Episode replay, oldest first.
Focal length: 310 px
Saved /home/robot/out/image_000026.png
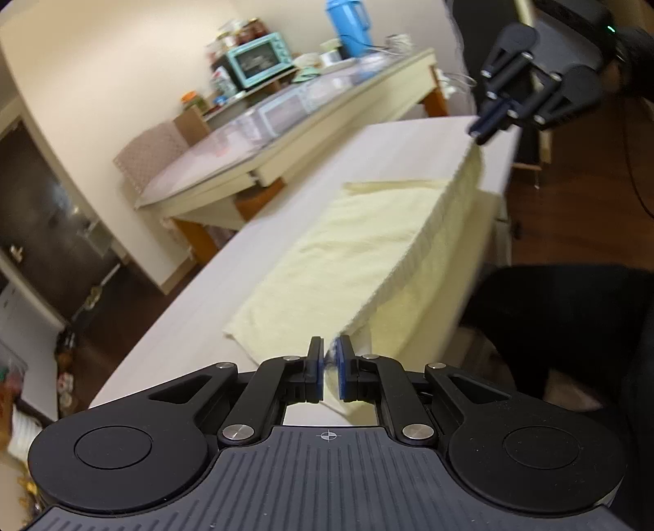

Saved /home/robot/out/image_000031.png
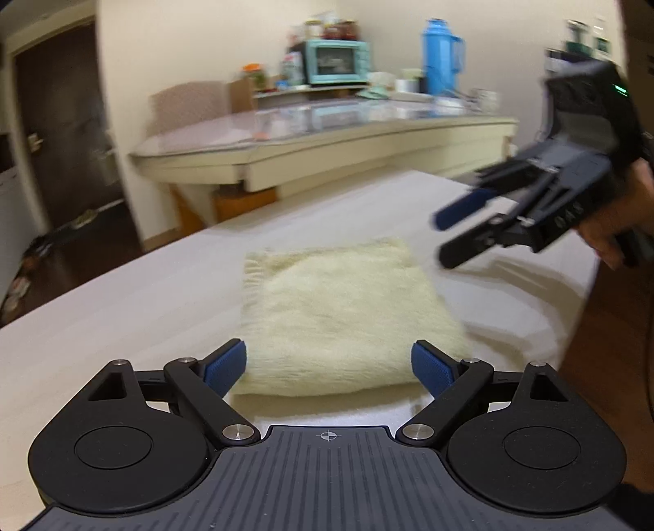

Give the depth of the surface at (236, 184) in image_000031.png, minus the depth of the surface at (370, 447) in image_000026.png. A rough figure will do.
35 centimeters
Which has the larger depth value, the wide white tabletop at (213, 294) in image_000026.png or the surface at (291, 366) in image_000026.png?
the wide white tabletop at (213, 294) in image_000026.png
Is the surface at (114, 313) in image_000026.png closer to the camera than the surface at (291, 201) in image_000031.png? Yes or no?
no
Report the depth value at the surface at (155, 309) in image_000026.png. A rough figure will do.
176 centimeters
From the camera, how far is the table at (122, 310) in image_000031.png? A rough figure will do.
24 centimeters
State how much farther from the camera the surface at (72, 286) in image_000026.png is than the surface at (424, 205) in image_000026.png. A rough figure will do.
196 centimeters
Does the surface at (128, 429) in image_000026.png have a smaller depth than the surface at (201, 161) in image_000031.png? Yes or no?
yes
